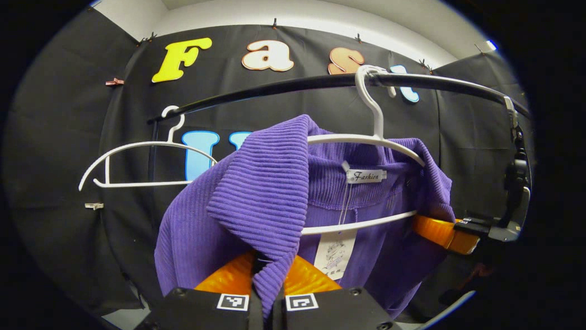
Which is closest to the camera between point (271,207) and the black rail located at (335,82)?
=> point (271,207)
Does the gap between the lens and point (300,206) exceed 15 cm? Return a boolean.
=> false
Based on this photo, what's the distance between the black rail located at (335,82) and point (394,227)?
=> 22.3 cm
Distance from camera: which is greater, point (372,107) or point (265,108)?
=> point (265,108)
Say which is more distant from the camera: point (330,181) or point (394,227).
=> point (394,227)
Work out how far point (388,219) is from the camera's viewpoint.
=> 18.9 cm
